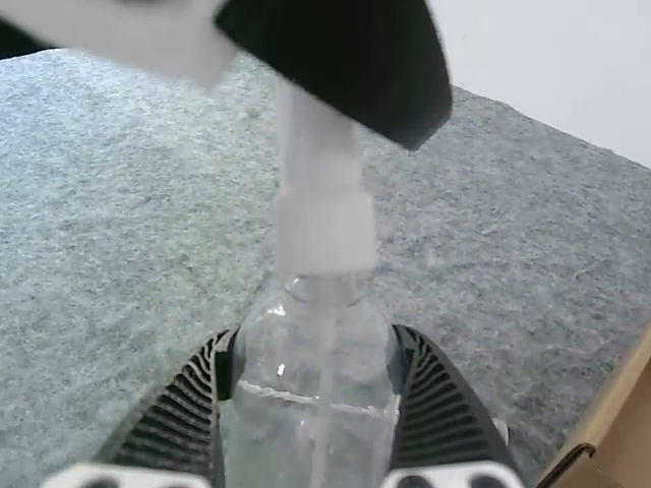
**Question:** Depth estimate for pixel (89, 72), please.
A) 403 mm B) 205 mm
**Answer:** A

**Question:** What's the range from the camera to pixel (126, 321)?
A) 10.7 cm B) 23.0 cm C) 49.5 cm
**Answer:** B

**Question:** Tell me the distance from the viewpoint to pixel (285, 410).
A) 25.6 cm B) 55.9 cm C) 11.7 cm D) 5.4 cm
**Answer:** C

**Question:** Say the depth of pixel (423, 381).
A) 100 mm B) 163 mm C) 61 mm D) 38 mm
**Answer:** A

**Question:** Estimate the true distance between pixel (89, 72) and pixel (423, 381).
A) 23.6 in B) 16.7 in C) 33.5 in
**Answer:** B

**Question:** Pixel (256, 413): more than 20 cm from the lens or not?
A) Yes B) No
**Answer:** B

